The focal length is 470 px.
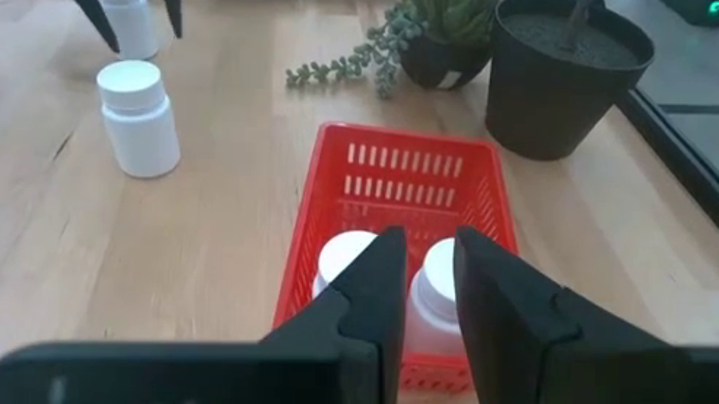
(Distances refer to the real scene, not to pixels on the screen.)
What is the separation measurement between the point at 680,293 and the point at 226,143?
0.334 metres

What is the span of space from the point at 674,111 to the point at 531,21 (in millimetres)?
2144

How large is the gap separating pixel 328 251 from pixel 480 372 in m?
0.125

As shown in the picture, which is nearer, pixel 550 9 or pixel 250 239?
pixel 250 239

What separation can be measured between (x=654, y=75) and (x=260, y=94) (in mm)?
2515

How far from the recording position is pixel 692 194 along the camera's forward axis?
367 mm

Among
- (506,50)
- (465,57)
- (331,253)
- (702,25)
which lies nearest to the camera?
(331,253)

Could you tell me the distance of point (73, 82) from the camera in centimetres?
39.8

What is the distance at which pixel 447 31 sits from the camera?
1.244ft

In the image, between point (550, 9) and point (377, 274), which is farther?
point (550, 9)

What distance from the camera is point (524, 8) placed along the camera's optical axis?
0.375 meters

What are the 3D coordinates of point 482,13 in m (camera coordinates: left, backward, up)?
(-0.098, -0.365, 0.150)

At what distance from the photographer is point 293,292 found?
0.727ft

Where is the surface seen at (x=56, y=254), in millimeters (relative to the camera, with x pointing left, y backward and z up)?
(175, -283, -30)

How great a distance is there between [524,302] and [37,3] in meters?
0.578

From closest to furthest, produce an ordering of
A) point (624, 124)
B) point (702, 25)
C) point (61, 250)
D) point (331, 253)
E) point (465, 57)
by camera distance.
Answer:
1. point (331, 253)
2. point (61, 250)
3. point (465, 57)
4. point (624, 124)
5. point (702, 25)

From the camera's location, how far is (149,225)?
0.303 m

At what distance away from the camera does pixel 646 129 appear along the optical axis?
41.6 cm

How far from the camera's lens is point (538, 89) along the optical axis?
0.332 metres

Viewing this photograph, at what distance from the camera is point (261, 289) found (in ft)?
0.913

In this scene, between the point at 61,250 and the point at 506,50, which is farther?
the point at 506,50

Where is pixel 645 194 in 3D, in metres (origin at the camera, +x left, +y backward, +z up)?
(-0.229, -0.366, 0.006)

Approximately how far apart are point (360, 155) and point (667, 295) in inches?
8.63
